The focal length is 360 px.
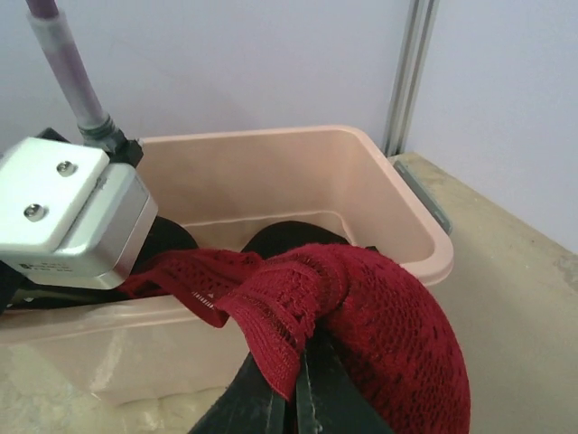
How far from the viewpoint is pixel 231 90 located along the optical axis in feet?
1.553

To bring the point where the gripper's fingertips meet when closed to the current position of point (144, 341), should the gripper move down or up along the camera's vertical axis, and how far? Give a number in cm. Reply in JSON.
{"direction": "down", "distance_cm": 4.1}

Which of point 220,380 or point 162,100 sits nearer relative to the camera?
point 220,380

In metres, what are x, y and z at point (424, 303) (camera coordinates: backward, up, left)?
(-0.097, -0.024, -0.038)

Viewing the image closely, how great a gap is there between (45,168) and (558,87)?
0.500 meters

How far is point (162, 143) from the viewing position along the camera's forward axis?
1.087 feet

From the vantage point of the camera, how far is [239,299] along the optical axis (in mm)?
80

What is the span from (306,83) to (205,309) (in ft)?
1.434

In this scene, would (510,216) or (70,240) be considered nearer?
(70,240)

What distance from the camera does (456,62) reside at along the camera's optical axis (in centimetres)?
51.0

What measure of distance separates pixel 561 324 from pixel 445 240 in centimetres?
23.2

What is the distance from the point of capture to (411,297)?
96 mm

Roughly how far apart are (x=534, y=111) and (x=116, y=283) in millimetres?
500

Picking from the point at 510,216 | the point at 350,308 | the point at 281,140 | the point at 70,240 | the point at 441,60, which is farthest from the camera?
the point at 441,60

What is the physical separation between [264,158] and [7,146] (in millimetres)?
290

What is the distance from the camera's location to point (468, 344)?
0.334 meters

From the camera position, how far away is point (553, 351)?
1.086ft

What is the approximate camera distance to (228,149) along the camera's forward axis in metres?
0.352

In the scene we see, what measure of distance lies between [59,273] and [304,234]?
0.841ft

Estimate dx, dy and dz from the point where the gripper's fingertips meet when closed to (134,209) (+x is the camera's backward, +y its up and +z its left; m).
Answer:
(-0.032, 0.035, 0.057)

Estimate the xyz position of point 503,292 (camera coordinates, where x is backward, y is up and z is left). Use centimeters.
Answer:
(-38.6, -8.5, -23.6)

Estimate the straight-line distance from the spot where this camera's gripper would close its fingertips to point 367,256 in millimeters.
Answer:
30

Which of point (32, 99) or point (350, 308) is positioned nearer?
point (350, 308)

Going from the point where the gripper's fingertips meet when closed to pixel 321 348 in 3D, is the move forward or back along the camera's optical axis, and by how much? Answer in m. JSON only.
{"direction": "back", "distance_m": 0.023}

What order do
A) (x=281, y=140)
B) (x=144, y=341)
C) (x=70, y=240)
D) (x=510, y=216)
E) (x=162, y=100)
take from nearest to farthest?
(x=70, y=240) → (x=144, y=341) → (x=281, y=140) → (x=162, y=100) → (x=510, y=216)

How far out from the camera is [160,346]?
0.711 feet

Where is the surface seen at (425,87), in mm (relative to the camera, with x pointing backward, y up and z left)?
(-573, 208, -223)
